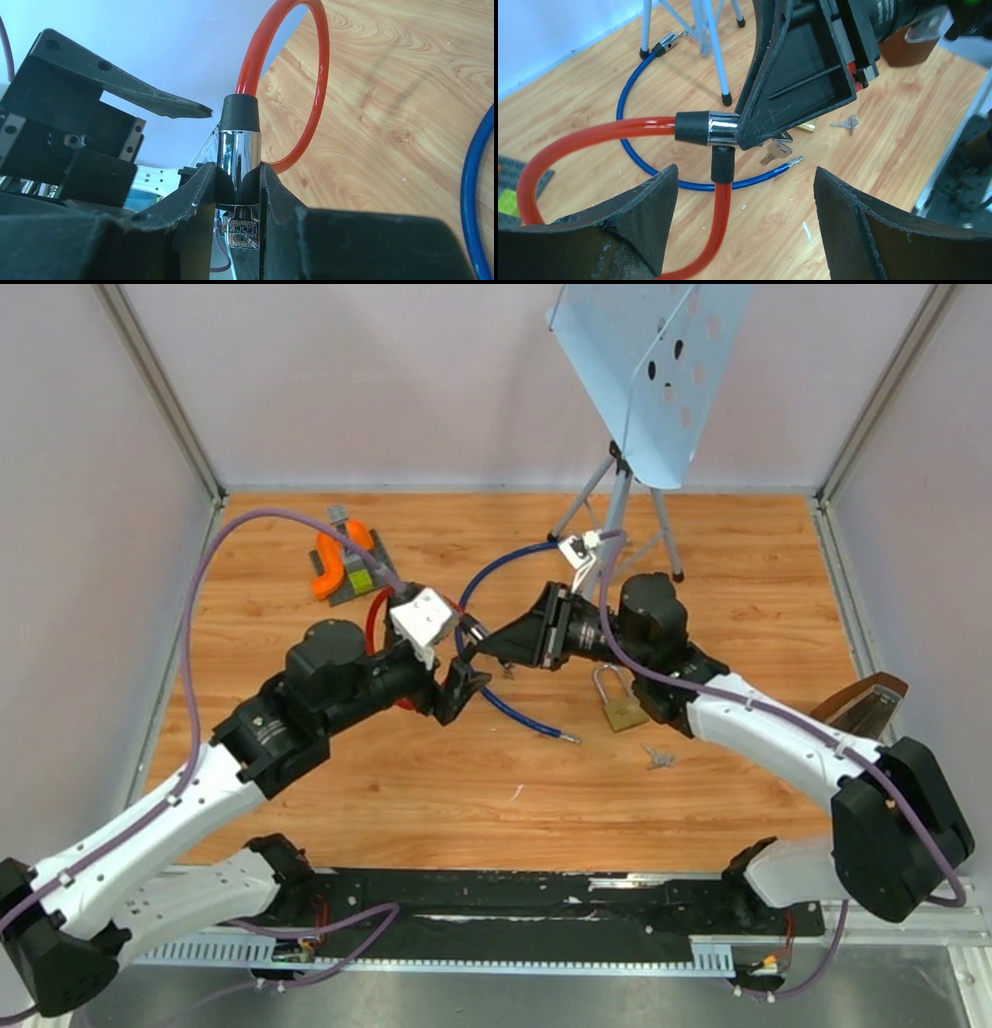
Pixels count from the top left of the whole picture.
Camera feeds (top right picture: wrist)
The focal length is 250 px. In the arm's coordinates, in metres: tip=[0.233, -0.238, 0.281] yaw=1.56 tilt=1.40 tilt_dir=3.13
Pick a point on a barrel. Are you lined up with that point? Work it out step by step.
Barrel: at (722, 128)
Spot straight below the gripper: (747, 239)
Error right in the picture ≈ -0.016 m
Error up in the picture ≈ 0.029 m
Picture right, in the arm's axes = (cos(yaw), sin(yaw)) = (cos(1.56), sin(1.56)) = (0.011, 1.000)
Picture up, in the arm's axes = (-sin(yaw), cos(yaw)) = (-1.000, 0.011)
Move = error right · picture right + error up · picture up = -0.016 · (0.011, 1.000) + 0.029 · (-1.000, 0.011) = (-0.029, -0.016) m
New position = tip + move = (0.233, -0.238) + (-0.029, -0.016) = (0.204, -0.254) m
Length of the move = √((-0.029)² + (-0.016)²) = 0.033 m
Lined up (within 0.02 m)? 0.033 ≥ 0.02, so no
